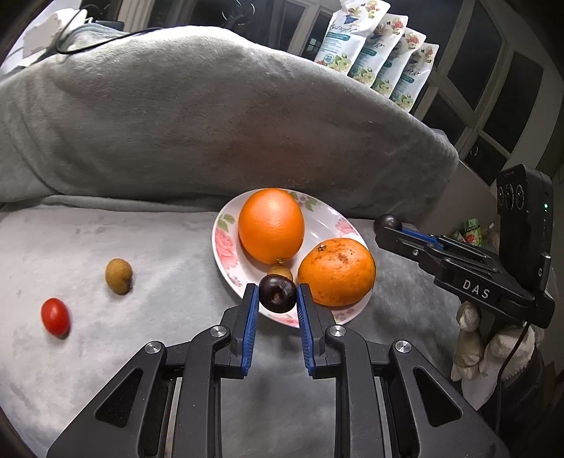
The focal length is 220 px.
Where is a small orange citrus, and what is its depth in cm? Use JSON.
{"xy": [271, 224], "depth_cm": 19.0}
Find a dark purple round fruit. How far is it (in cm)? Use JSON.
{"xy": [277, 291], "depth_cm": 11.9}
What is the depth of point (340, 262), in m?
0.171
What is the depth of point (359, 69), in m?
0.324
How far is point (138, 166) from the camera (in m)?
0.185
